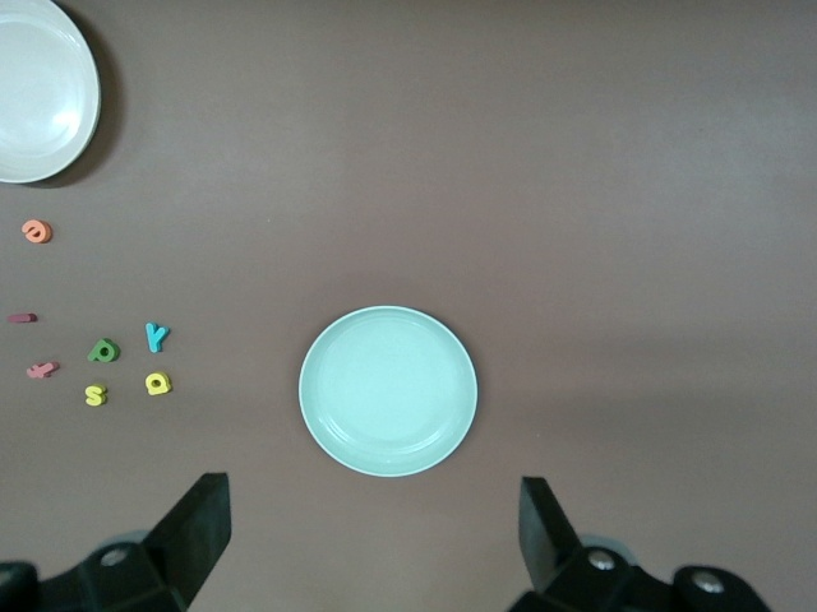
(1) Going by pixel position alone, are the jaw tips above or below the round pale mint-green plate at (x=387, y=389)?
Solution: In the image, the jaw tips are below the round pale mint-green plate at (x=387, y=389).
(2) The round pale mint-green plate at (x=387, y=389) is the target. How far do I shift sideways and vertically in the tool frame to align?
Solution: You'd move 0.5 in to the left and 3.1 in down.
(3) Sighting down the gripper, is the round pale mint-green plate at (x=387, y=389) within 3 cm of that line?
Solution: No
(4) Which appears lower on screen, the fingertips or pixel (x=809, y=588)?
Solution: In the photo, pixel (x=809, y=588) appears lower than the fingertips.
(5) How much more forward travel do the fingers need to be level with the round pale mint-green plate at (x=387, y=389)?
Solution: Roughly 15.6 in ahead of the tips.
